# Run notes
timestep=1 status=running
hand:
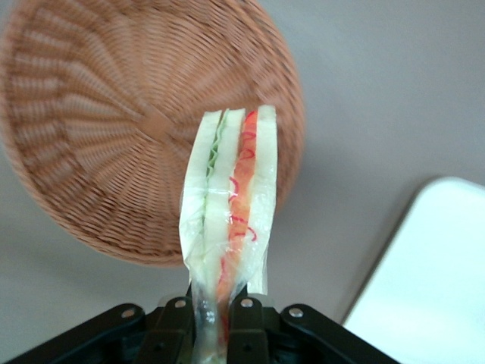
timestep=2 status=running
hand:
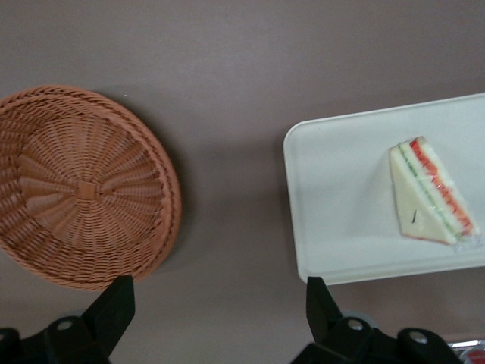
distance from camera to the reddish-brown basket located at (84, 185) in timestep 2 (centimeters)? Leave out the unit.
43.5
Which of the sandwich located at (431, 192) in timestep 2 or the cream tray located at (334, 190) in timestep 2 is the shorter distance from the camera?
sandwich
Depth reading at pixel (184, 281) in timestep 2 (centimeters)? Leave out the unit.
49.3
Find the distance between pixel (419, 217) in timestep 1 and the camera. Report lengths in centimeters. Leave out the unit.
33.9
